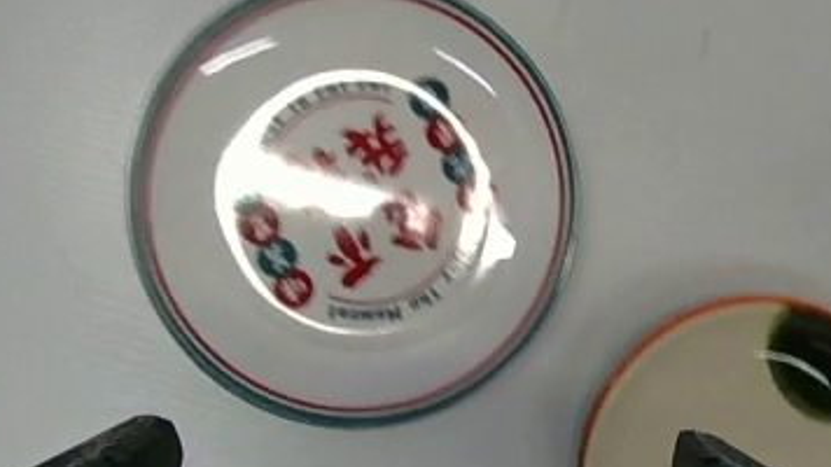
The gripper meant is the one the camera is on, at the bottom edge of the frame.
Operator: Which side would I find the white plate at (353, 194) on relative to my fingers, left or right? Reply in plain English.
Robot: The lateral correction needed for the white plate at (353, 194) is to the left.
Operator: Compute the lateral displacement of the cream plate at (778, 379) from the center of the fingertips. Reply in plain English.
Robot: Compared with the fingertips, the cream plate at (778, 379) sits off to the side by 14.9 cm right.
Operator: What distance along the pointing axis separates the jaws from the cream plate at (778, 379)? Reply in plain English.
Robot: Along where the gripper points, the separation between its tips and the cream plate at (778, 379) is 16.6 cm.
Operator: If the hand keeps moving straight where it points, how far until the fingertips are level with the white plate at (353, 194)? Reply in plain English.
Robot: To be level with the white plate at (353, 194), the gripper must still advance 20.4 cm.
